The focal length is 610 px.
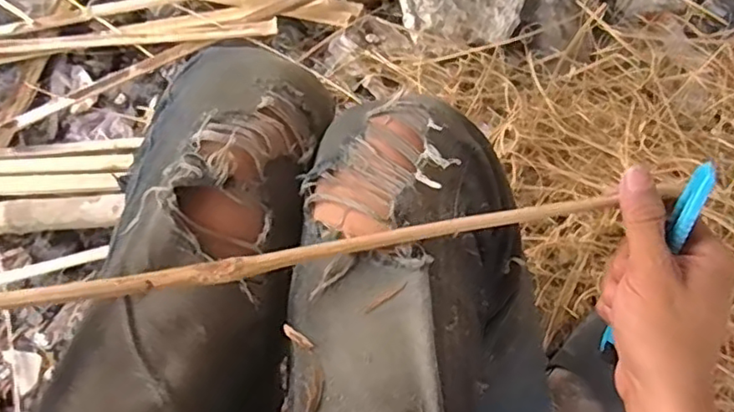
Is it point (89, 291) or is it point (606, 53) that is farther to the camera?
point (606, 53)

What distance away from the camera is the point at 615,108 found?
2.812ft

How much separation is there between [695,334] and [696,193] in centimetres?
7.8

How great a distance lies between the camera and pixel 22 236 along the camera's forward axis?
0.86m

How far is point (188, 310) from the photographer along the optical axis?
1.283ft

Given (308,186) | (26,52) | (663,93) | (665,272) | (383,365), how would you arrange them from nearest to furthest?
(665,272) < (383,365) < (308,186) < (663,93) < (26,52)

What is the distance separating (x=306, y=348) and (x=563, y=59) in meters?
0.68

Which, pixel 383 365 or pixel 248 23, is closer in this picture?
pixel 383 365

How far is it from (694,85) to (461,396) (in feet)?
2.40

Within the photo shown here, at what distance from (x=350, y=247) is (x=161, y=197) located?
12.0cm

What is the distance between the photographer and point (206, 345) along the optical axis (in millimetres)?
396

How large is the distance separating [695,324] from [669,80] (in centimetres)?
68.2

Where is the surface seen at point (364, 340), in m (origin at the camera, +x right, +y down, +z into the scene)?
(0.000, 0.077, 0.358)

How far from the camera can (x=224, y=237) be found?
1.303 feet

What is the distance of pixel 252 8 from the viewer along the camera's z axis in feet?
3.05

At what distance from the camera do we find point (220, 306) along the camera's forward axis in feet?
1.30

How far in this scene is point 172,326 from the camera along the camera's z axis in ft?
1.28

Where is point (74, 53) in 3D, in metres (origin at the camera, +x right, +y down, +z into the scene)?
(-0.421, -0.223, 0.940)

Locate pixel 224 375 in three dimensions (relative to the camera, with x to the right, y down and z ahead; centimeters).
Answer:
(-9.0, 10.9, 41.1)

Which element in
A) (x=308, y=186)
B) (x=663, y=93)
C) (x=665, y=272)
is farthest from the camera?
(x=663, y=93)

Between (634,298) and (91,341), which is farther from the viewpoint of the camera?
(91,341)

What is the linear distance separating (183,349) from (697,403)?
0.29 meters

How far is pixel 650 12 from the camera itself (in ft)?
3.06
